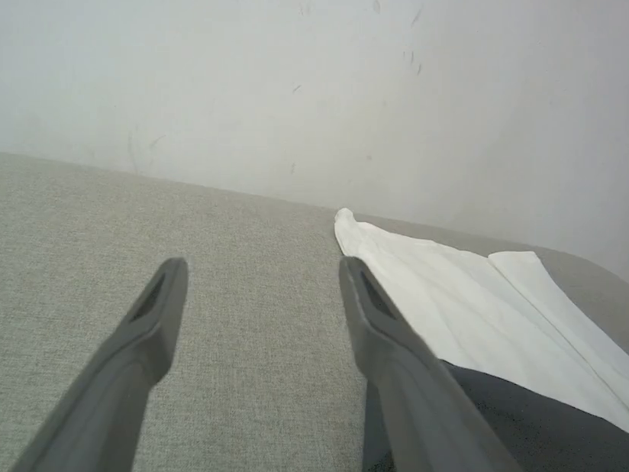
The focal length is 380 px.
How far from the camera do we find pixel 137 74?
50.7cm

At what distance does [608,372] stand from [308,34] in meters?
0.509

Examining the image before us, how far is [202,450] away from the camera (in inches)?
7.47

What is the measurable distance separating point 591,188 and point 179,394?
33.74 inches

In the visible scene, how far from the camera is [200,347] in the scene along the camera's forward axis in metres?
0.235

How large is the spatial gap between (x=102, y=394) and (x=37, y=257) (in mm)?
257

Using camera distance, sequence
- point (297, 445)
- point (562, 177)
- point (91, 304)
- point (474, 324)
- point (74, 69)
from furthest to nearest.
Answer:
1. point (562, 177)
2. point (74, 69)
3. point (474, 324)
4. point (91, 304)
5. point (297, 445)

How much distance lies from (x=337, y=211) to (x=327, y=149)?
17.9 cm

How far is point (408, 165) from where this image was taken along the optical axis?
0.670m

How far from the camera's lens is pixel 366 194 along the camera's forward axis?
0.688 metres

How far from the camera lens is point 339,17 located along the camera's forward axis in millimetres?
518

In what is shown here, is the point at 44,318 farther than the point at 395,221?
No

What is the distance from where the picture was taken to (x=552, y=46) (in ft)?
1.966

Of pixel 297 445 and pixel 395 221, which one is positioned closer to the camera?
pixel 297 445

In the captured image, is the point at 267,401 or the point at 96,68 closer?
the point at 267,401

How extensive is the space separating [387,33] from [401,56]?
43 millimetres

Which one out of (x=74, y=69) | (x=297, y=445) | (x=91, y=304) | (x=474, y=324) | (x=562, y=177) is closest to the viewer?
(x=297, y=445)

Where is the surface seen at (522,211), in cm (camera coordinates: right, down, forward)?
(40.6, -4.8, 77.5)

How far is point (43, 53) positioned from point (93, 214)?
0.324 metres

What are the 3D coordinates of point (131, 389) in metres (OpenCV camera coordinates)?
(-0.034, 0.029, 0.069)

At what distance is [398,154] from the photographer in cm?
65.6

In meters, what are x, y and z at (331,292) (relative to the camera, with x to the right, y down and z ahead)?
(0.013, 0.048, 0.320)

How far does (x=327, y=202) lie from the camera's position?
0.678m
